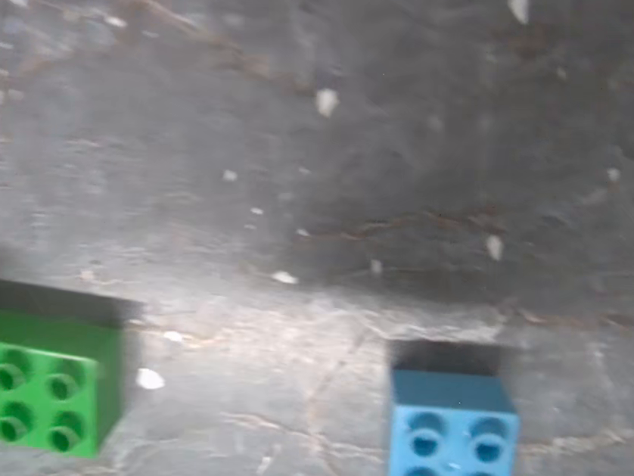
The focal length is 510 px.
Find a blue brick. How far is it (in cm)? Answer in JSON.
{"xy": [455, 421], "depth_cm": 13.5}
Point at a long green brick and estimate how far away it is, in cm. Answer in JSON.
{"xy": [26, 374], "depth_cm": 14.6}
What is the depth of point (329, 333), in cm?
15.3
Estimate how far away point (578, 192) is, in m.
0.13
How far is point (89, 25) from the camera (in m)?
0.14
